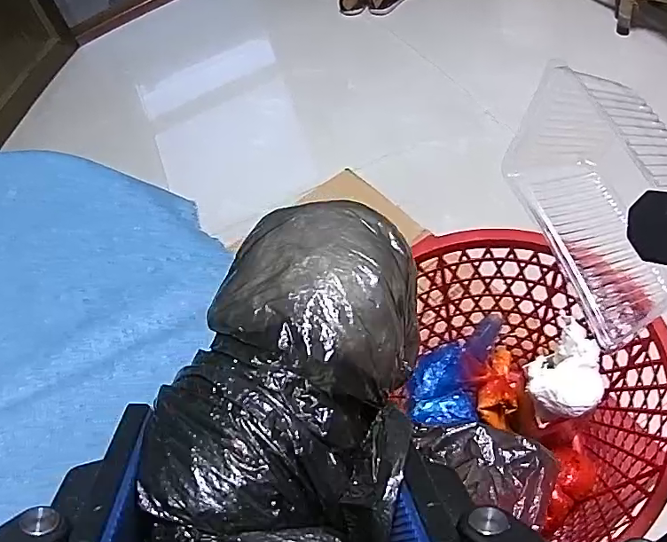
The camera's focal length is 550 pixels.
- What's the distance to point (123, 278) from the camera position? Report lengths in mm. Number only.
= 360
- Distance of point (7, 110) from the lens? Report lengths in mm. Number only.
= 1776
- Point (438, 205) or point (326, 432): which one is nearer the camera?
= point (326, 432)
